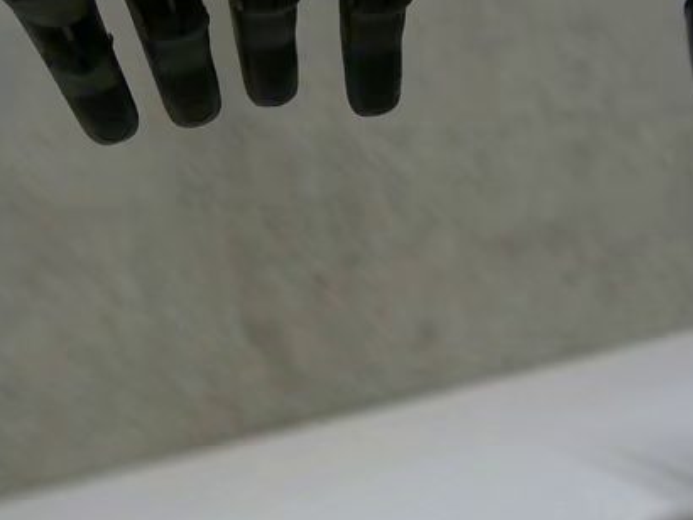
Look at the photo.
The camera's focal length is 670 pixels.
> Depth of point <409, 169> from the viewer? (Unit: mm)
It's roughly 736 mm from the lens.
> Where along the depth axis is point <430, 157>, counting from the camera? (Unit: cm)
I'd say 74.3 cm.
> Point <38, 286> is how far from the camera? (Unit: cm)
62.5 cm or so.
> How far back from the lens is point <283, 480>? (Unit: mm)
The camera is 565 mm from point <283, 480>.
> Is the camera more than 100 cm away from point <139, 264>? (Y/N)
N.
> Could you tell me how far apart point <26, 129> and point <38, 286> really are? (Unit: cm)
About 14.0 cm.
